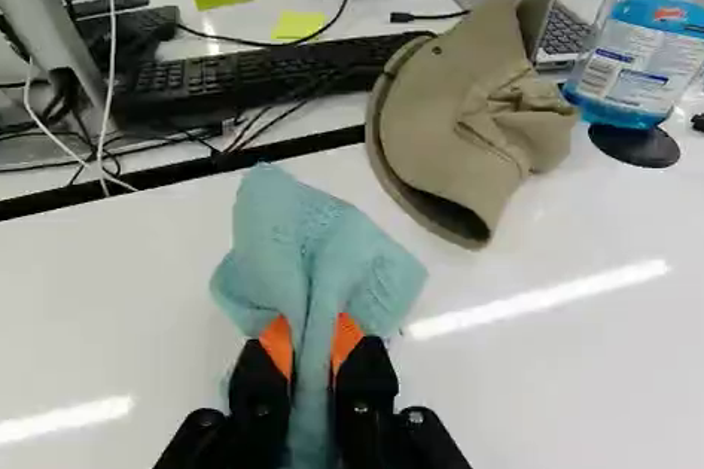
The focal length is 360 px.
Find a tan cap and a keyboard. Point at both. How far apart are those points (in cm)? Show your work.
Tan cap: at (451, 121), depth ≈ 37.8 cm
Keyboard: at (250, 75), depth ≈ 42.9 cm
Offset across the image ≈ 23.5 cm
Depth offset = 42.9 - 37.8 = 5.1 cm
Total distance = sqrt(offset across the image^2 + depth offset^2) = sqrt(23.5^2 + 5.1^2) = 24.0 cm
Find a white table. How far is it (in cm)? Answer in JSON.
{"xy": [43, 328], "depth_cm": 28.4}
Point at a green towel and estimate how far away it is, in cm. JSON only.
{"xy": [301, 246], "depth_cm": 16.0}
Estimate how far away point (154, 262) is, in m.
0.318
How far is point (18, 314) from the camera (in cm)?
29.3
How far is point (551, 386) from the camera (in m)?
0.239
